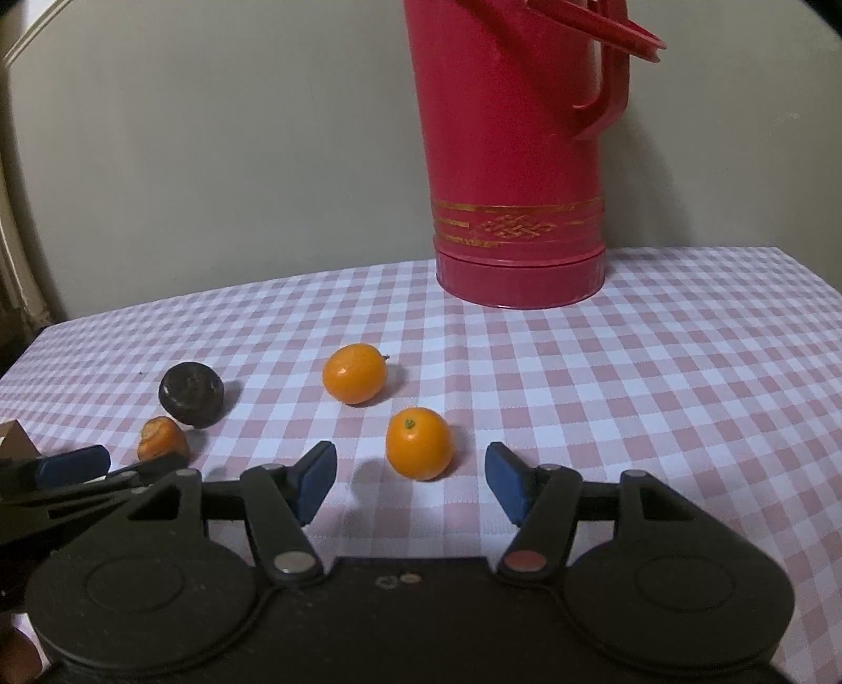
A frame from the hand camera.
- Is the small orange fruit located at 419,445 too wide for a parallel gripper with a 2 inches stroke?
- no
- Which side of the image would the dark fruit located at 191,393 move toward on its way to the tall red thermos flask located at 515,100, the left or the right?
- right
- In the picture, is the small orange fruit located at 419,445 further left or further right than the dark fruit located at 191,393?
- right
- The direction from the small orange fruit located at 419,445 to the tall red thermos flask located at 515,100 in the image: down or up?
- up
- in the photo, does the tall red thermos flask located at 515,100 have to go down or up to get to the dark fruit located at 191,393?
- down
